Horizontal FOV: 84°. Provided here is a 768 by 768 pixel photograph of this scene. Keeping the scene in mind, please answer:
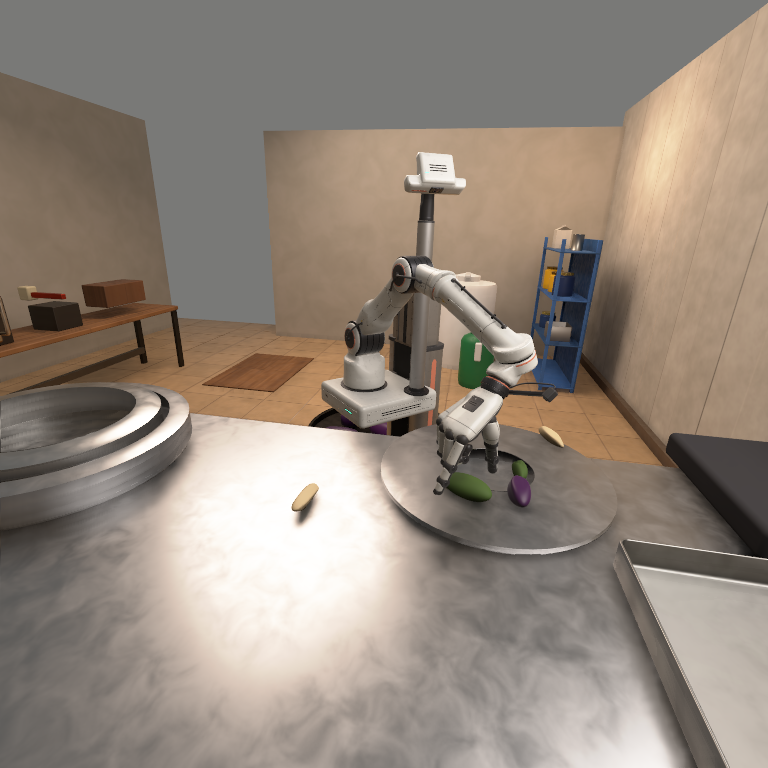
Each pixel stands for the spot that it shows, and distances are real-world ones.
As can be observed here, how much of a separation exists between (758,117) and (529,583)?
2816mm

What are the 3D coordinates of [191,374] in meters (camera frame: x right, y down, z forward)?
(-1.887, -0.093, 4.160)

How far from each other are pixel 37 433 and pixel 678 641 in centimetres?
155.2

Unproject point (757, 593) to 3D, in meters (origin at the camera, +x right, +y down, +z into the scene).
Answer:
(0.649, 0.364, 0.737)

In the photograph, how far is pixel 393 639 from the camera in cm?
64.4

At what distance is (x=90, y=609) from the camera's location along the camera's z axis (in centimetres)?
67.9

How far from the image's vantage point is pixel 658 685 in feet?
1.93

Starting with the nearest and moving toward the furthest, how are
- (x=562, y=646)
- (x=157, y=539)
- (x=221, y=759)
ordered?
(x=221, y=759) → (x=562, y=646) → (x=157, y=539)

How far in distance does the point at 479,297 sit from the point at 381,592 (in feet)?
12.60

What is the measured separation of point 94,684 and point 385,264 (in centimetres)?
490.8

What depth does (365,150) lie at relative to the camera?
15.497 ft

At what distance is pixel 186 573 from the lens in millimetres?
754

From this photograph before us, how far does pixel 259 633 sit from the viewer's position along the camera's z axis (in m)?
0.65

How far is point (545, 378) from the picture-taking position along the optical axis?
13.683ft

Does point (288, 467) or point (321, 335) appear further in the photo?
point (321, 335)

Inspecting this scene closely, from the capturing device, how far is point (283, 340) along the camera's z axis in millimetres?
5465

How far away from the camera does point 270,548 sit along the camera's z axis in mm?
817

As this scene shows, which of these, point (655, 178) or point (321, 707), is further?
point (655, 178)

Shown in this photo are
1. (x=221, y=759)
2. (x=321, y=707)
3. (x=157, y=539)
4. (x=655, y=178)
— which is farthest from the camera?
(x=655, y=178)

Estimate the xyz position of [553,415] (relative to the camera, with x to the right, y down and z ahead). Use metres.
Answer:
(1.382, 0.257, 3.460)

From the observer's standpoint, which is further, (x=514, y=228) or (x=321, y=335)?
(x=321, y=335)

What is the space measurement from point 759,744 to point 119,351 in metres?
5.58

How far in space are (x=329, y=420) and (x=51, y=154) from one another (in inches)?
151.27
